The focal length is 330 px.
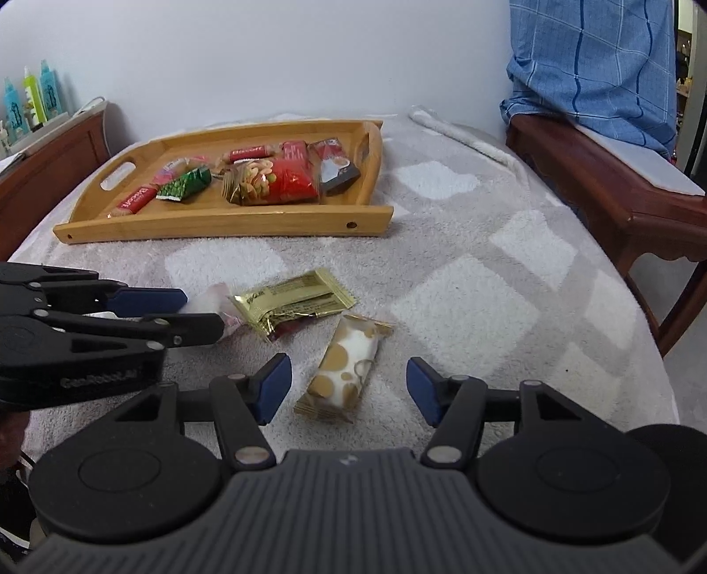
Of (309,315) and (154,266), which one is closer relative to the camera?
(309,315)

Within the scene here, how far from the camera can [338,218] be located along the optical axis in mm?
250

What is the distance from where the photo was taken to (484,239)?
27.0 centimetres

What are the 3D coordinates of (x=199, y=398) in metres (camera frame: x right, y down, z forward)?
(-0.043, 0.033, 0.082)

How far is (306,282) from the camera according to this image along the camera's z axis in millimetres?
221

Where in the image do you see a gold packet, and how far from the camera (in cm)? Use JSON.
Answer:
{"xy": [294, 304], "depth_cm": 20.6}

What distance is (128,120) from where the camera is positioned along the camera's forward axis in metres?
0.635

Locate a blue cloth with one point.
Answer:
[596, 58]

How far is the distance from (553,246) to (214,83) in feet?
2.371

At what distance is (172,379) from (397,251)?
0.189 metres

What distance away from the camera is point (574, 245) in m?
0.282

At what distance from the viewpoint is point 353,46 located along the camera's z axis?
21.63 inches

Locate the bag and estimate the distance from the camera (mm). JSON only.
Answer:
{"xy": [217, 300], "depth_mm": 202}

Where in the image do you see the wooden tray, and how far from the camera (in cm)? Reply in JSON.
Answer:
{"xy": [220, 224], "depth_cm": 26.0}

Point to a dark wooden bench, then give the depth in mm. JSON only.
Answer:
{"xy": [618, 194], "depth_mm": 306}

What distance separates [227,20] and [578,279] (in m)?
0.759

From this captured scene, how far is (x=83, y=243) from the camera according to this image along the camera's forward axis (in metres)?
0.284

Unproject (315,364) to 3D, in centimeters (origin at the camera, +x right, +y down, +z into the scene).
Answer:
(-2.0, 4.9, 19.2)

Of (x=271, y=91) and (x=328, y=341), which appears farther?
(x=271, y=91)

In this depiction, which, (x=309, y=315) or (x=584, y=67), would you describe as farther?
(x=584, y=67)

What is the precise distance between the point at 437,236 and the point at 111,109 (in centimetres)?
87.5

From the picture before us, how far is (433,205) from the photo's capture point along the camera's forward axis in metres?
0.306
